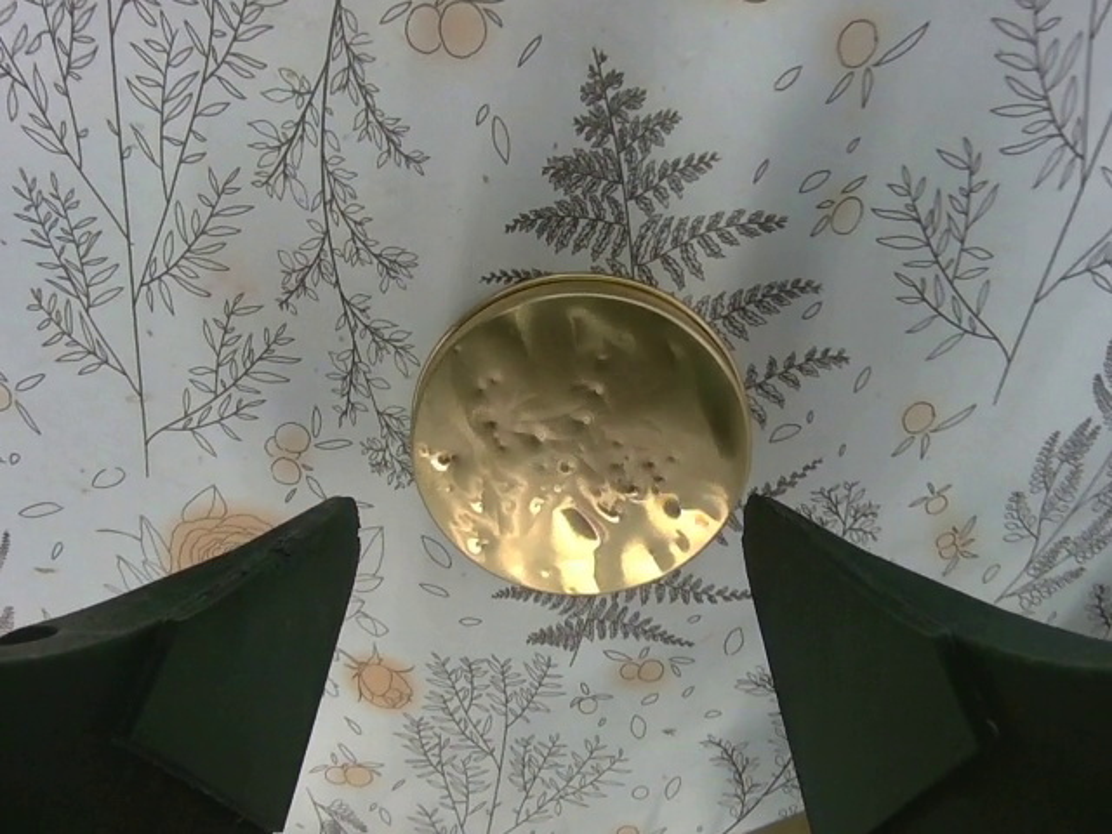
How broad is the round dented gold lid?
(A) 0.139 m (B) 0.243 m (C) 0.080 m
(C)
What's the range from the camera to the round dented gold lid?
(A) 0.160 m (B) 0.047 m (C) 0.086 m
(A)
